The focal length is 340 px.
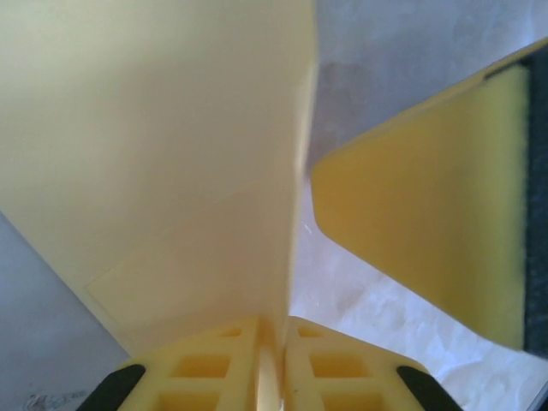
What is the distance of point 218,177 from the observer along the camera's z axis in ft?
0.308

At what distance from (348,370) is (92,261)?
0.210ft

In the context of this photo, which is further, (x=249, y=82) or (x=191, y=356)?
(x=249, y=82)

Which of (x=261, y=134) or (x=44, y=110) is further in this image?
(x=261, y=134)

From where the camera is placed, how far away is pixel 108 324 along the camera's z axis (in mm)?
84

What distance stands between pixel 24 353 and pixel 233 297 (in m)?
0.052

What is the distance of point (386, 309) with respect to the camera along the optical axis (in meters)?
0.137

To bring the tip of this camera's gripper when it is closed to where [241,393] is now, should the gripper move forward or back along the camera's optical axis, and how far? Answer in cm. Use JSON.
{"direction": "back", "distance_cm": 3.8}

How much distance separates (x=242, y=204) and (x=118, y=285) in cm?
3.9

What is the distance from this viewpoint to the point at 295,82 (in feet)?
0.337

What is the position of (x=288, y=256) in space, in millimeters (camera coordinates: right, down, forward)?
(6, 16, 110)

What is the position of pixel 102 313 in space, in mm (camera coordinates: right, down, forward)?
(-41, 26, 83)

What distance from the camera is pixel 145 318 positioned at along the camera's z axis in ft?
0.290

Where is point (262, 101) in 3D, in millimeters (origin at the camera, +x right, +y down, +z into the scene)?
(-2, -31, 98)

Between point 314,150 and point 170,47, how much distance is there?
0.052 metres

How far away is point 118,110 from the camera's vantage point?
0.260 ft

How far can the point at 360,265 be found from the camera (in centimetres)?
12.6

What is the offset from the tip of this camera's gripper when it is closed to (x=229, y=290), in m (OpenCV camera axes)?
(-0.013, -0.010, 0.006)

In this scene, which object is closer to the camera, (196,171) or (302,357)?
(302,357)

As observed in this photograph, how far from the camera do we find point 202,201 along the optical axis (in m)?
0.092

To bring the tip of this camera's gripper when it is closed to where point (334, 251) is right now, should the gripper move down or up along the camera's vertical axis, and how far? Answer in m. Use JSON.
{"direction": "up", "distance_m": 0.019}

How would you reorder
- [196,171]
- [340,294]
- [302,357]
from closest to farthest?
[302,357], [196,171], [340,294]

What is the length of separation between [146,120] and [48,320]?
0.172 ft

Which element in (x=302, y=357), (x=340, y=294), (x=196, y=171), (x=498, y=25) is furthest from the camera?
(x=498, y=25)

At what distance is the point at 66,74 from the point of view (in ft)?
0.240

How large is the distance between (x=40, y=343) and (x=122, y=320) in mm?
18

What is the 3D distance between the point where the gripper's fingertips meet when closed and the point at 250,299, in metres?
0.014
